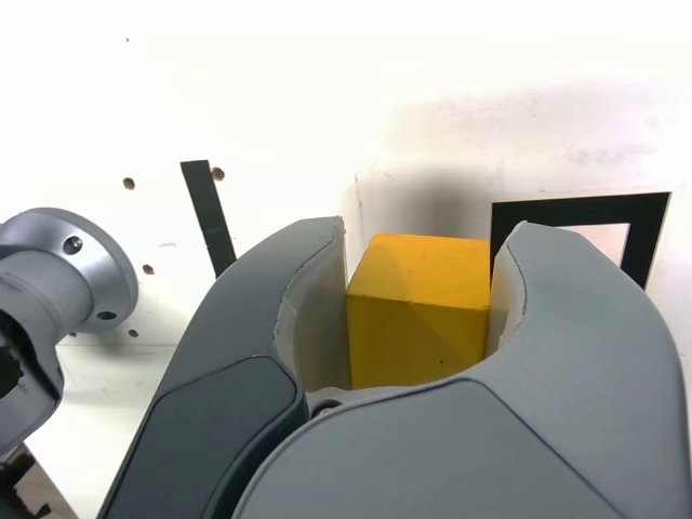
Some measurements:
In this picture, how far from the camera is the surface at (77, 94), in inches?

approx. 10.0 inches

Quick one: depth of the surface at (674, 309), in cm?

approx. 27.0 centimetres

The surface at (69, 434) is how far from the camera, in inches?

approx. 17.0 inches

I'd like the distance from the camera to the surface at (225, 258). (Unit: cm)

approx. 29.9 centimetres

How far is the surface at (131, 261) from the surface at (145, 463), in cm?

approx. 28.1 centimetres

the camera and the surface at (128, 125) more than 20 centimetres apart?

yes

